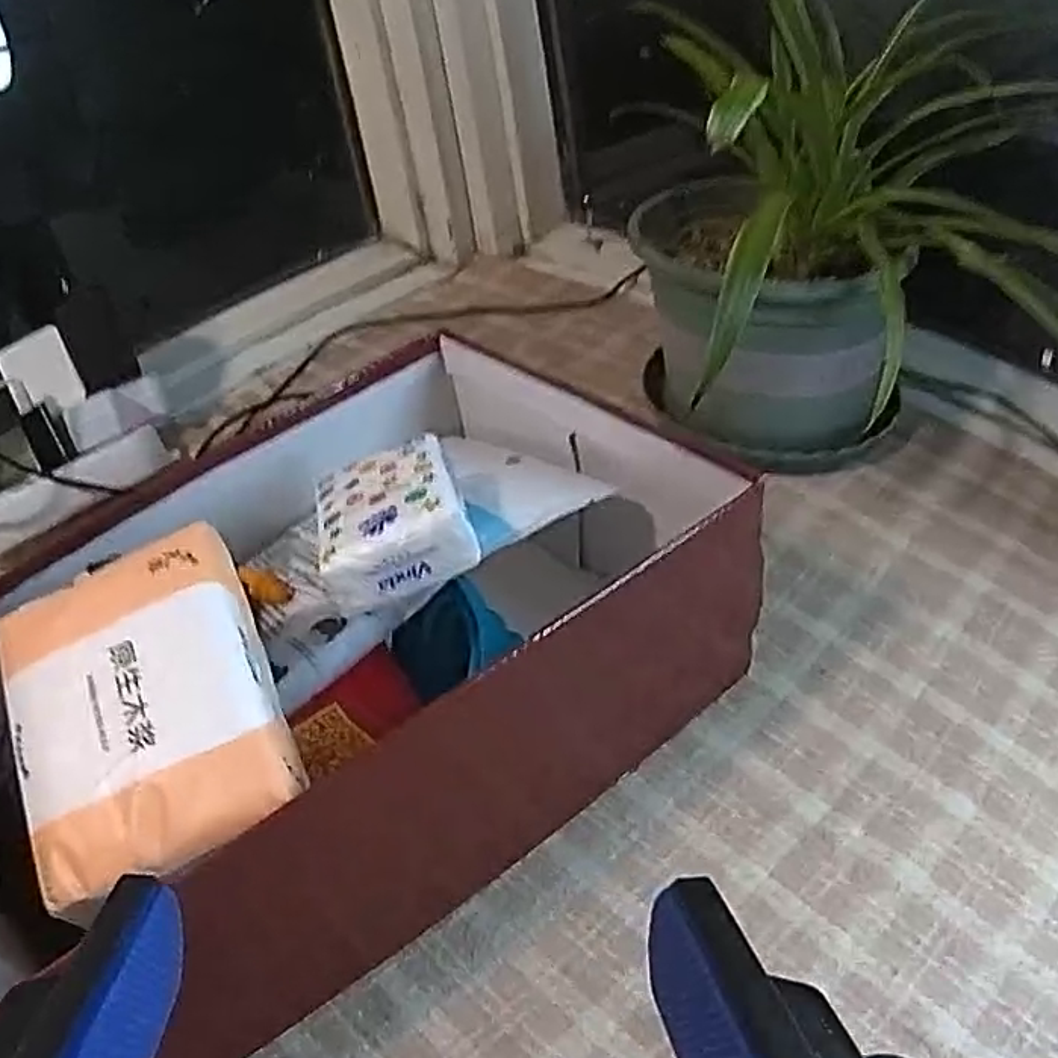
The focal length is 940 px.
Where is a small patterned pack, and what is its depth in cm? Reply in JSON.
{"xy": [394, 533], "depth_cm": 31.8}
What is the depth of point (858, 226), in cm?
37.7
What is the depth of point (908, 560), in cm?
41.0
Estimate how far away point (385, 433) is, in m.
0.44
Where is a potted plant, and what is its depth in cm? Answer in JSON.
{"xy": [824, 123], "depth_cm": 36.0}
